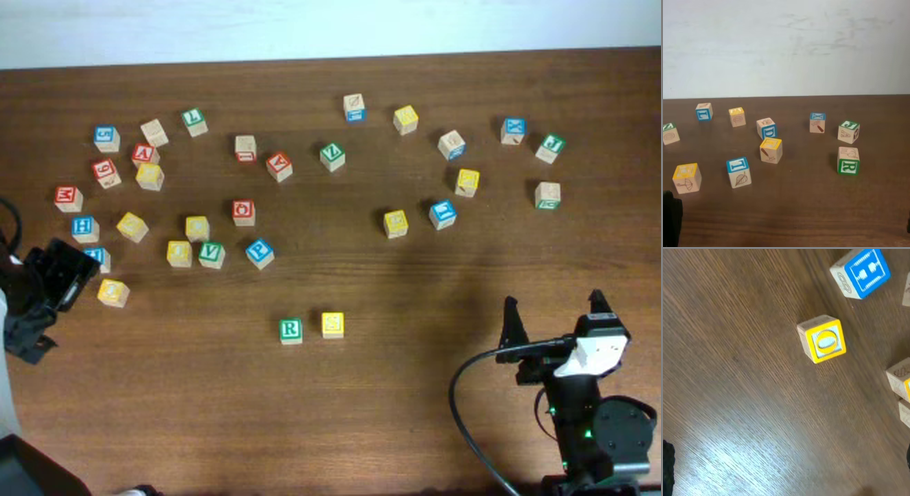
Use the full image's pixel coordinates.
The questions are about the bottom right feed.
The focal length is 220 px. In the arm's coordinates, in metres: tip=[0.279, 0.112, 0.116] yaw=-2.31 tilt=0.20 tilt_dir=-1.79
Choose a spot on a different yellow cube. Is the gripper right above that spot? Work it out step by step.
Different yellow cube: pixel (825, 338)
Spot straight below the gripper: (760, 362)
Error right in the picture ≈ 0.052 m
Error up in the picture ≈ 0.028 m
Picture right, in the arm's axes = (cos(yaw), sin(yaw)) = (cos(-2.31), sin(-2.31)) = (-0.674, -0.739)
Picture up, in the arm's axes = (-sin(yaw), cos(yaw)) = (0.739, -0.674)
Move = error right × picture right + error up × picture up = 0.052 × (-0.674, -0.739) + 0.028 × (0.739, -0.674) = (-0.014, -0.057) m
New position = tip + move = (0.279, 0.112) + (-0.014, -0.057) = (0.265, 0.055) m
Distance to move = √((-0.014)² + (-0.057)²) = 0.059 m
Lined up (within 0.02 m)? 0.059 ≥ 0.02, so no
